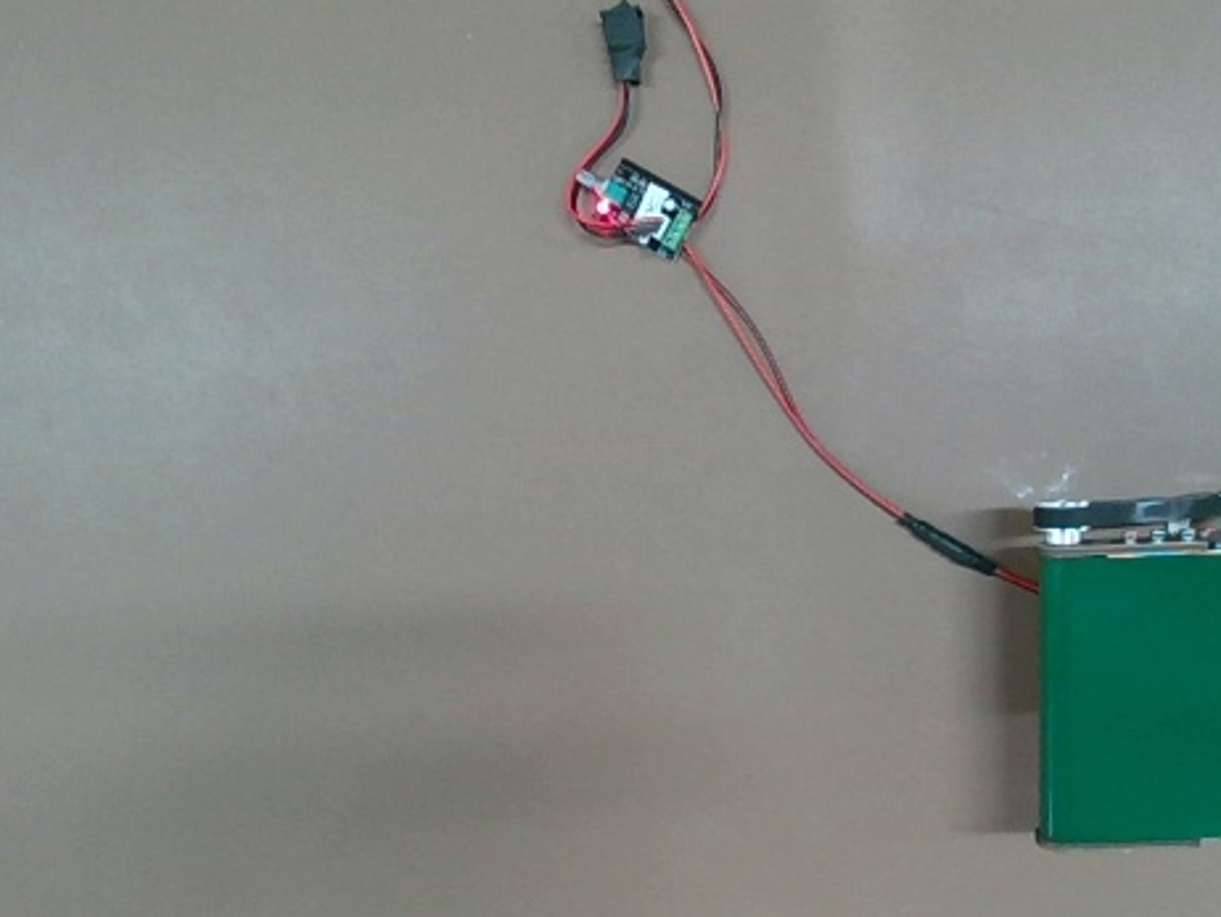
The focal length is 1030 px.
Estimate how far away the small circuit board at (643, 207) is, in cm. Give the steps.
Actual size ≈ 5.0 cm
Endpoints: (603, 185), (686, 231)
Apparent size = √((686 − 603)² + (231 − 185)²) = 95 px
Depth = focal length × actual size / apparent size = 1030 × 5.0 / 95 = 54.2 cm
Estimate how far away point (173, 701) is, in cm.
60.0
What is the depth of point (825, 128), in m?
0.543
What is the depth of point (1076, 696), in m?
0.516
